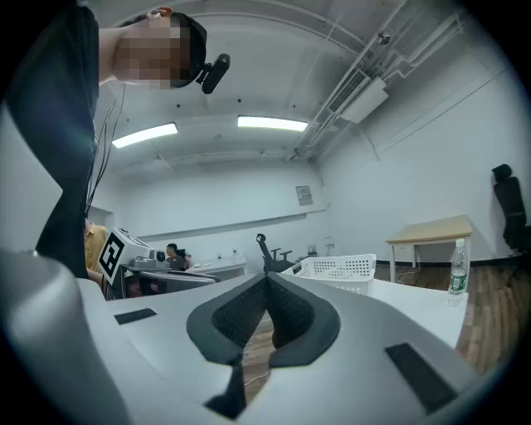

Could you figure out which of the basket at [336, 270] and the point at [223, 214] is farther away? the point at [223, 214]
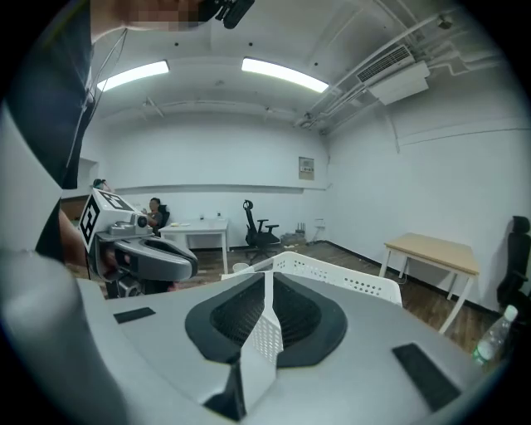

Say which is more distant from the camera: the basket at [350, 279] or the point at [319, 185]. the point at [319, 185]
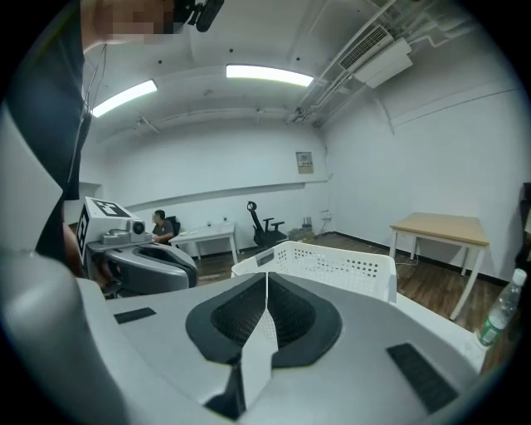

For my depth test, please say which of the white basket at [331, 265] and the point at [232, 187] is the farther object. the point at [232, 187]
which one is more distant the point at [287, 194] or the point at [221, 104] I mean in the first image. the point at [287, 194]
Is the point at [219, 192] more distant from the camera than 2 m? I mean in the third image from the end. yes
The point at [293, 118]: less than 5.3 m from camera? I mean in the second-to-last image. yes
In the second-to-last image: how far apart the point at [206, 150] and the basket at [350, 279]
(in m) 2.89 m
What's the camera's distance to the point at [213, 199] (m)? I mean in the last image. 2.59 m
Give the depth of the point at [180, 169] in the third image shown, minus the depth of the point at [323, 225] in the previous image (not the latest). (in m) -0.95 m
